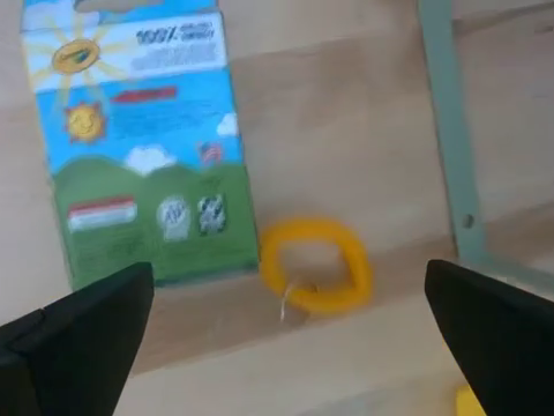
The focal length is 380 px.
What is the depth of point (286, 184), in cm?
18.2
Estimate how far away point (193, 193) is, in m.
0.15
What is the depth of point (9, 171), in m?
0.17
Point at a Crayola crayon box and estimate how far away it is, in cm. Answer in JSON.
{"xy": [127, 68], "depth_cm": 13.8}
